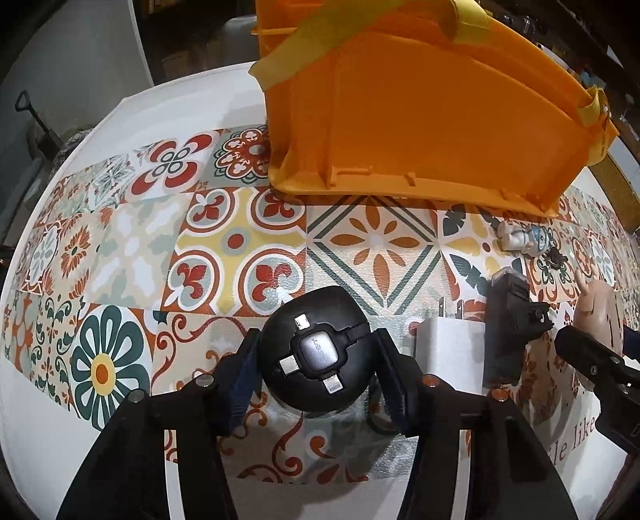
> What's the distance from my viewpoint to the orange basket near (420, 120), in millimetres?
approx. 112 millimetres
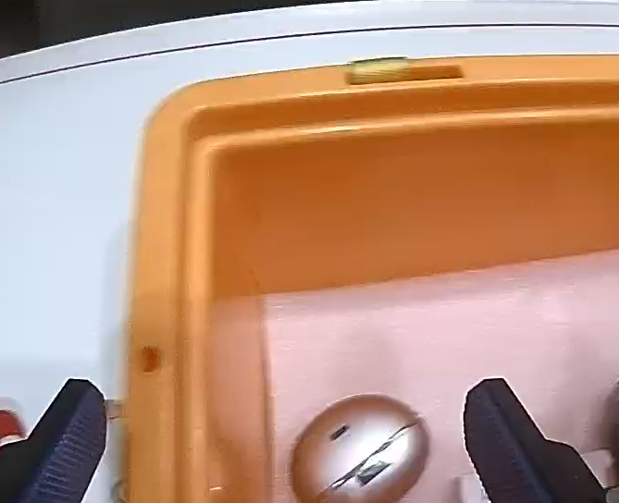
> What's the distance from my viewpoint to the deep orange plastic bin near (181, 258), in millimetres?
approx. 161 millimetres
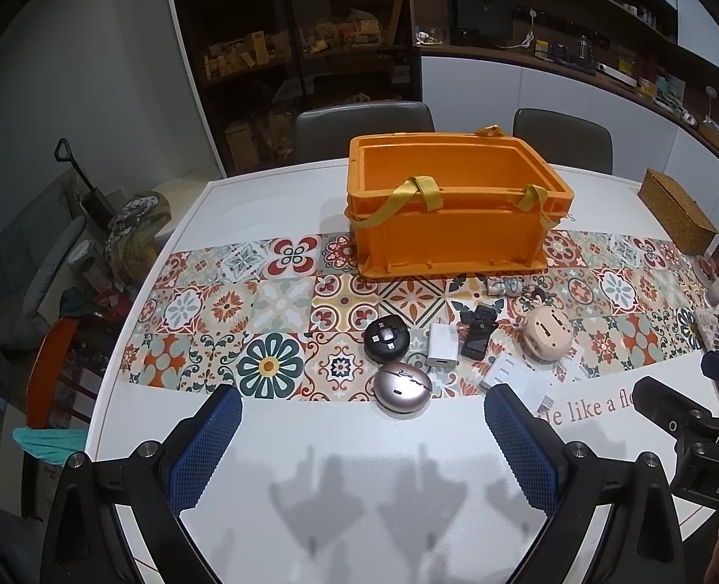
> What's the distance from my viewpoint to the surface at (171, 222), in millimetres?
approx. 1110 millimetres
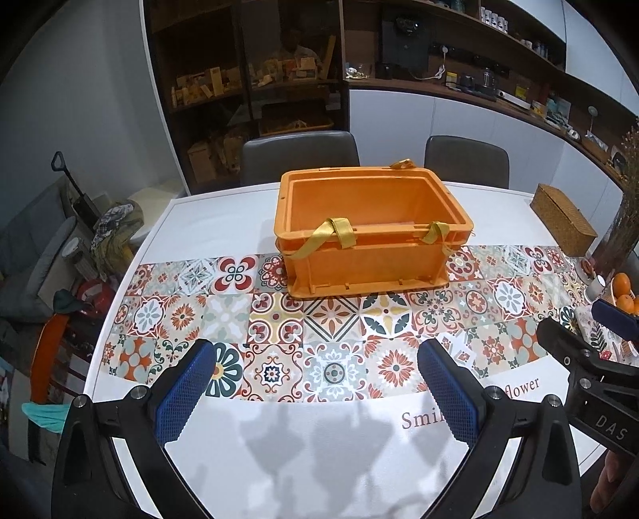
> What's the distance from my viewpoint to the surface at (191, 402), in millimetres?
approx. 81 millimetres
